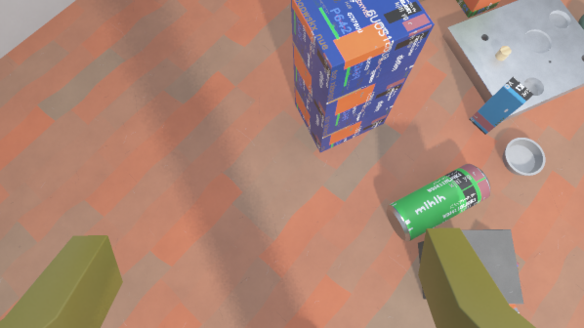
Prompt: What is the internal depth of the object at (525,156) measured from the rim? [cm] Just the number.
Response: 1.5

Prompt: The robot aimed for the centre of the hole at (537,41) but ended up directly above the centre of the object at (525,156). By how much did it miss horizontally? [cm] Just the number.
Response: 19.4

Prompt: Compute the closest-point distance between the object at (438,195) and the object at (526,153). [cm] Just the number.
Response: 5.6

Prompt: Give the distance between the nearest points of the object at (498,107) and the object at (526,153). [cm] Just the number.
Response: 3.0

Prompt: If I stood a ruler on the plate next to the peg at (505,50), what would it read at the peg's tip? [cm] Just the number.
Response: 1.7

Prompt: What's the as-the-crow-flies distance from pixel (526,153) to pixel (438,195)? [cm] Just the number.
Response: 17.8

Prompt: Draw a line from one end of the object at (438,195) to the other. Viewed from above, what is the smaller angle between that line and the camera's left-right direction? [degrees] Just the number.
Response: 26

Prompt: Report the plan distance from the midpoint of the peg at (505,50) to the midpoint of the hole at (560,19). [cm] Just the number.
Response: 12.8

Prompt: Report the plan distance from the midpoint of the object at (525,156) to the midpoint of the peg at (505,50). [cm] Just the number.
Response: 16.0

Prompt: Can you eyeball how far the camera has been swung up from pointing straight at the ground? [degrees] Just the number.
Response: 16

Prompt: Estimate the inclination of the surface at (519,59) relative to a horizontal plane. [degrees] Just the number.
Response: 0

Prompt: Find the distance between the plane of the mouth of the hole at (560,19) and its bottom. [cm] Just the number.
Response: 0.8

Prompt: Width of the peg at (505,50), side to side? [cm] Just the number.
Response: 1.6

